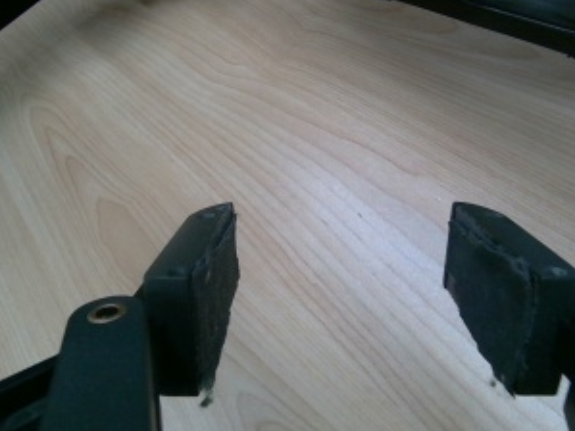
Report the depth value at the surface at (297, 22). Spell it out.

Two hundred ninety-three millimetres

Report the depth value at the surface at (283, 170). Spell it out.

Two hundred thirty-one millimetres

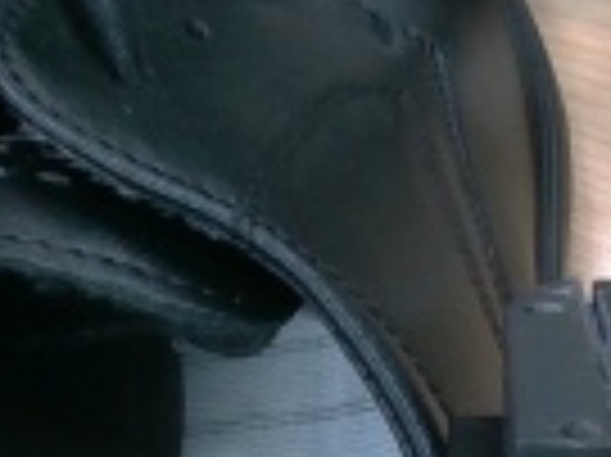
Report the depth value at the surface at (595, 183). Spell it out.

One hundred ninety-four millimetres

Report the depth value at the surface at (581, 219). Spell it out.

One hundred ninety-one millimetres

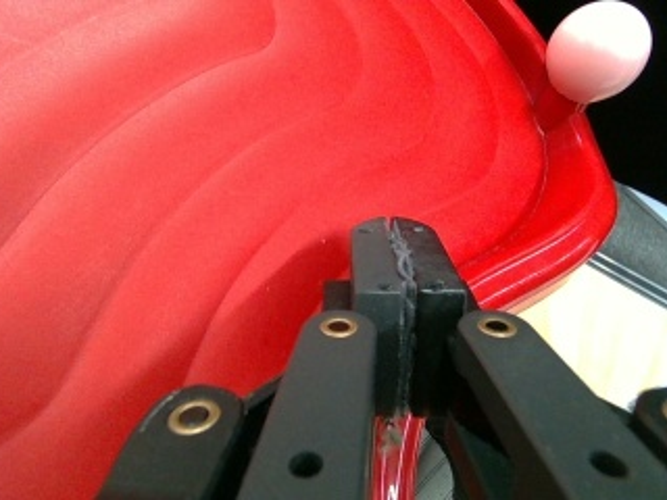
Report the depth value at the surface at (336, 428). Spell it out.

Fifty-three millimetres

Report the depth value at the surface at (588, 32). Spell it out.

One hundred thirty-nine millimetres

